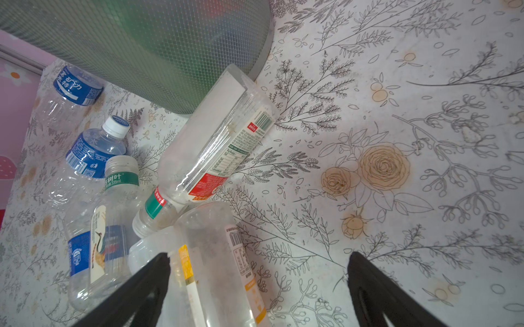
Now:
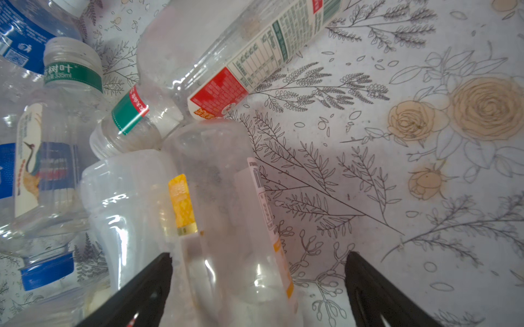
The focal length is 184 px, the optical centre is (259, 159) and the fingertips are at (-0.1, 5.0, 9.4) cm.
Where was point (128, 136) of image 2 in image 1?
[155, 218]
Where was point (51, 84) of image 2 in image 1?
[109, 189]
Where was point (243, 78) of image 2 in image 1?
[220, 173]
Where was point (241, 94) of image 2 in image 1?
[222, 180]
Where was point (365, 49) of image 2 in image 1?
[300, 135]
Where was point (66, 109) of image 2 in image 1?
[118, 204]
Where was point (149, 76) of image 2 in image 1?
[165, 182]
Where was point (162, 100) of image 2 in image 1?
[173, 195]
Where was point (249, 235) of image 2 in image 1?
[230, 280]
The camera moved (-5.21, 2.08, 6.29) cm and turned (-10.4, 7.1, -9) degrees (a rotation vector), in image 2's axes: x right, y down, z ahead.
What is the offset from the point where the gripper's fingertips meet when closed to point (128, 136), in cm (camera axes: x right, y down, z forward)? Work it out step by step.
Same point in image 1: (155, 218)
Lens distortion: small, but non-square pixels can throw off triangulation
Depth: about 13.1 cm
Right of the camera = (x - centre x) * depth / focal length = (128 - 259) * 13.1 / 184 = -9.3 cm
Down from the camera = (y - centre y) * depth / focal length = (136 - 159) * 13.1 / 184 = -1.6 cm
Offset = (right, down, depth) - fingertips = (-9.3, -1.6, 13.1) - (-0.1, 5.0, 9.4) = (-9.2, -6.6, 3.7) cm
Between the fingers? no
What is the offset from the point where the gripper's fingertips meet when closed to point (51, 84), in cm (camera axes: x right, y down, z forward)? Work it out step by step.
Same point in image 1: (109, 189)
Lens distortion: small, but non-square pixels can throw off triangulation
Depth: about 15.4 cm
Right of the camera: about -17.5 cm
Down from the camera: about -5.9 cm
Offset = (right, down, depth) - fingertips = (-17.5, -5.9, 15.4) - (-0.1, 5.0, 9.4) = (-17.4, -10.9, 6.0) cm
Between the fingers? no
